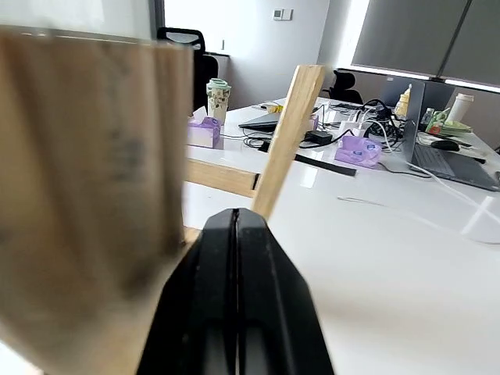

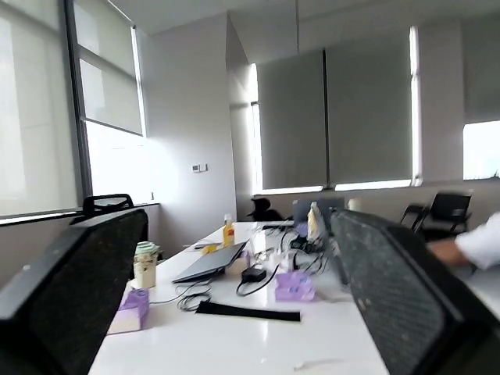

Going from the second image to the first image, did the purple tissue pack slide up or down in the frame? up
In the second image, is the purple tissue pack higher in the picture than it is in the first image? no
